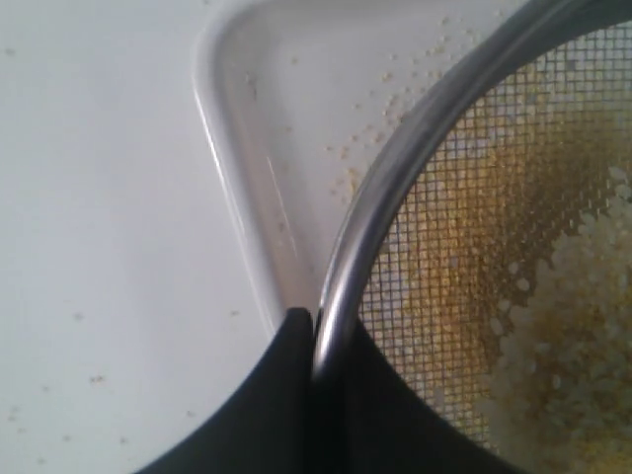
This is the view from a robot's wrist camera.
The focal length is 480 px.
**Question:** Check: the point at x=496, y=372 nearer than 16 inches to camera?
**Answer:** Yes.

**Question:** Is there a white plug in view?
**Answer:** No.

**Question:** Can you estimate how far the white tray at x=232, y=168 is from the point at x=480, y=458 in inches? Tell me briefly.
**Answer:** approx 4.7 inches

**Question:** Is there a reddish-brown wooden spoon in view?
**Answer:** No.

